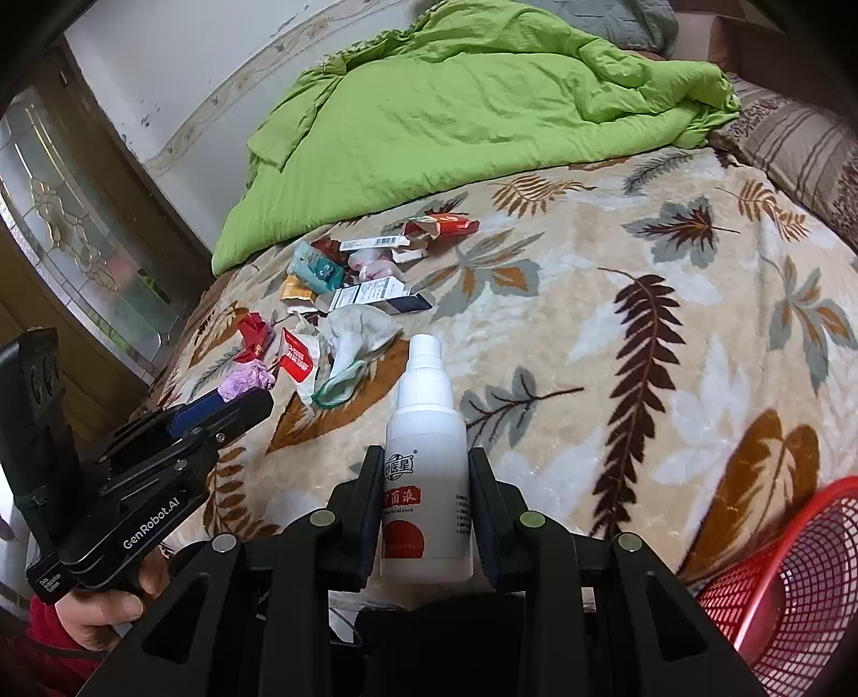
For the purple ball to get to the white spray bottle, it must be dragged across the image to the right.
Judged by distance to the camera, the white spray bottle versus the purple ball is closer.
